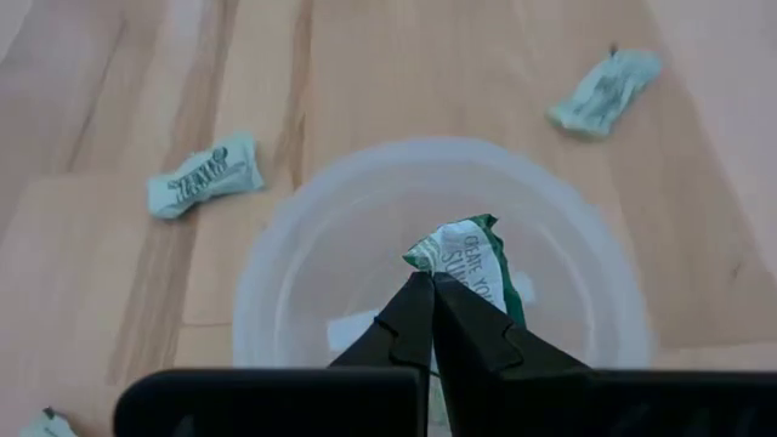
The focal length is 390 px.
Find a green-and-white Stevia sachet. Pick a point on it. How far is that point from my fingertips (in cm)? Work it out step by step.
Where the fingertips would meet: at (429, 288), depth: about 10.9 cm
Green-and-white Stevia sachet: at (220, 171), depth: about 19.3 cm
Ahead = object depth - fingertip depth = 19.3 - 10.9 = 8.4 cm
Right of the fingertips: about -9.5 cm
Down from the fingertips: about -4.3 cm
Straight-line distance = sqrt(ahead^2 + right^2 + down^2) = sqrt(8.4^2 + (-9.5)^2 + (-4.3)^2) = 13.4 cm
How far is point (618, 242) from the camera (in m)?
0.167
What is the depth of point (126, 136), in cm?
21.6
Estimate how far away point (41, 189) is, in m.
0.209
